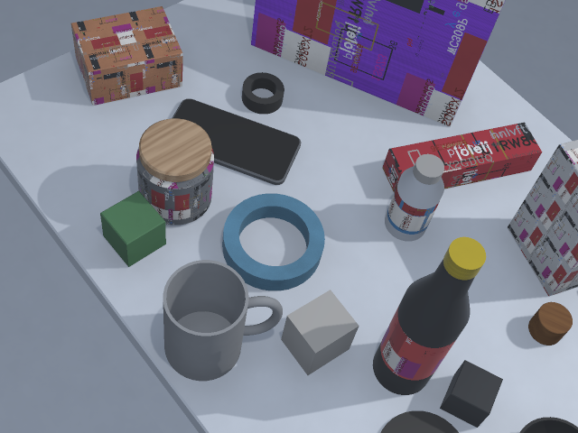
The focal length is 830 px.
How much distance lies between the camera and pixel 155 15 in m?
0.997

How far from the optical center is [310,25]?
100.1 cm

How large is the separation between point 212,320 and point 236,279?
0.096 metres

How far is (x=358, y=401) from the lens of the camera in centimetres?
82.2

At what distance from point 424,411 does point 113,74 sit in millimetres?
509

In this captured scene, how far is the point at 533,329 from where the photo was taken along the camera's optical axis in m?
0.877

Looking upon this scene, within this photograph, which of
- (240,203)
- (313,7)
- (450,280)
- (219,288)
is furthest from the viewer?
(313,7)

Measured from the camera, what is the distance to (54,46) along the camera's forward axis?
2225 millimetres

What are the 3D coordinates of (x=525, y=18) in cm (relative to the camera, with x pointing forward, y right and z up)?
(249.8, 71.1, 59.7)

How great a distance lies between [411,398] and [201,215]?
297 millimetres

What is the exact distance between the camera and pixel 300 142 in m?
0.982

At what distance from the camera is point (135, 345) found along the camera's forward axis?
0.848 metres

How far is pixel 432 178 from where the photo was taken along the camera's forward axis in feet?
2.777

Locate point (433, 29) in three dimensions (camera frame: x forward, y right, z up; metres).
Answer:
(0.927, 0.161, 0.209)

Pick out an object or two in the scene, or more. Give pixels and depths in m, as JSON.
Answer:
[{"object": "jar", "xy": [176, 170], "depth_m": 0.833}, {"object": "cube", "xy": [471, 393], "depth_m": 0.797}, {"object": "bottle", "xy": [428, 320], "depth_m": 0.709}, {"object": "block", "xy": [134, 228], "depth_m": 0.846}]

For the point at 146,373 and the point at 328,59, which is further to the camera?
the point at 146,373

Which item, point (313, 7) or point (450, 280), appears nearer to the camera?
point (450, 280)

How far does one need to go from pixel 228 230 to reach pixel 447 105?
0.320 meters
